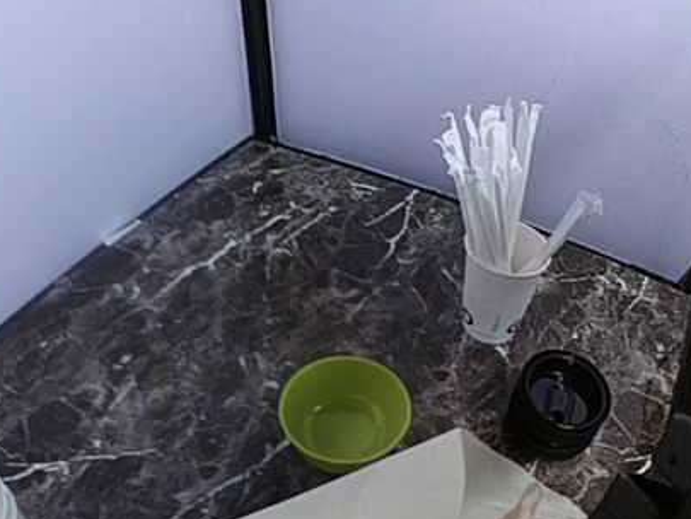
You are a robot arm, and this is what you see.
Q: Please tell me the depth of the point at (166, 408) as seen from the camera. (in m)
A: 0.542 meters.
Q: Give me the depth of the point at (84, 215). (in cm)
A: 71.9 centimeters.
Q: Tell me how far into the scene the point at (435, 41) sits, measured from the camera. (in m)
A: 0.774 meters.
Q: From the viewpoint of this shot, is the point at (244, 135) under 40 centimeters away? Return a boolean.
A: False
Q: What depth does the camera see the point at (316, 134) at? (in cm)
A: 98.2 centimeters.
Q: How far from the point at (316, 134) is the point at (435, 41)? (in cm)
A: 28.7 centimeters.
